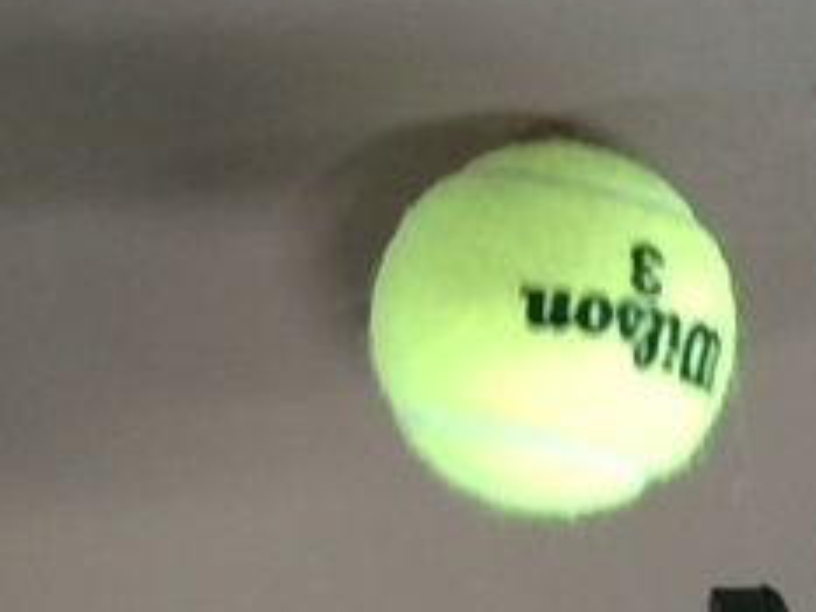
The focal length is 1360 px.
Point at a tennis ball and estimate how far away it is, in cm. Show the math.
Pixel: (551, 302)
Edges: (551, 141), (551, 515)
Size in pixels = 515 - 141 = 374 px
Actual size: about 6.8 cm
Depth = focal length * actual size / size in pixels = 1360 * 6.8 / 374 = 24.7 cm
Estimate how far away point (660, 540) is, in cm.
33.4
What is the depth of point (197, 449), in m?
0.314
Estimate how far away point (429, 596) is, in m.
0.341
